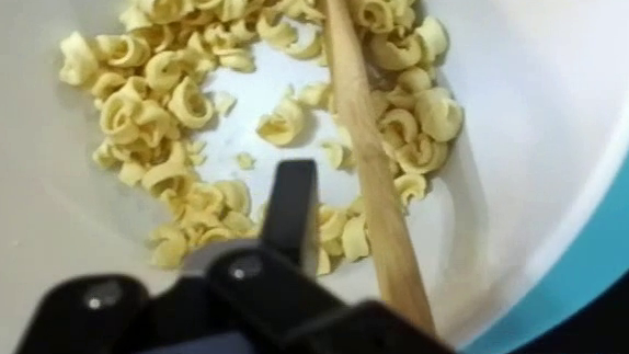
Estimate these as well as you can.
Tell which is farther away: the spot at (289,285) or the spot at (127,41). The spot at (127,41)
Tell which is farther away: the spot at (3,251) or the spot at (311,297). The spot at (3,251)
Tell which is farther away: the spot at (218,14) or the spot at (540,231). The spot at (218,14)
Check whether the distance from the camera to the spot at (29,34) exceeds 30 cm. Yes
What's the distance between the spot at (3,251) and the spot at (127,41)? 11.8 cm
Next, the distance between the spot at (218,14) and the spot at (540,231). 22.9 cm
